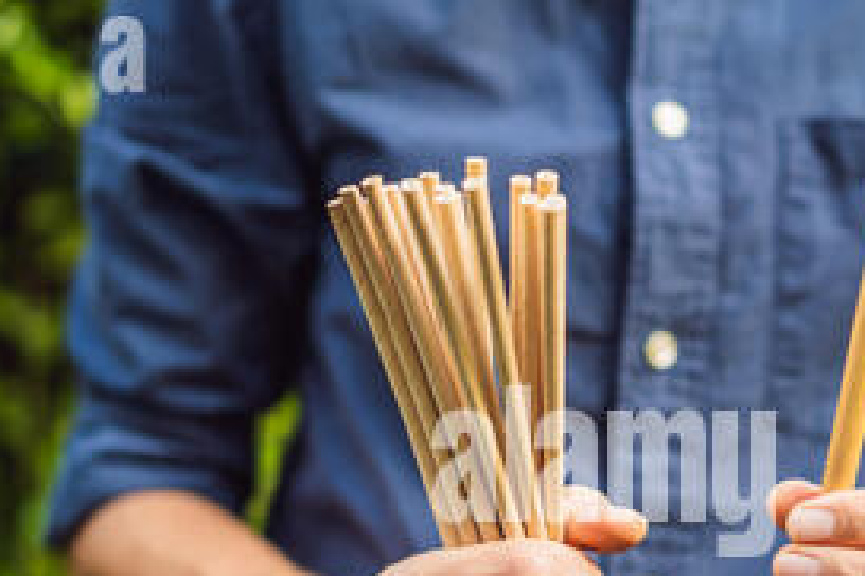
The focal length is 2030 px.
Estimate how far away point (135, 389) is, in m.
0.862
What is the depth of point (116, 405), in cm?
87.6
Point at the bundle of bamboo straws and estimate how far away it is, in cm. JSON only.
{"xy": [469, 338], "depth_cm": 62.1}
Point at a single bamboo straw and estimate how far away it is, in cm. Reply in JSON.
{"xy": [850, 428], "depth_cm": 64.3}
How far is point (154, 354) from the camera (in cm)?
86.2
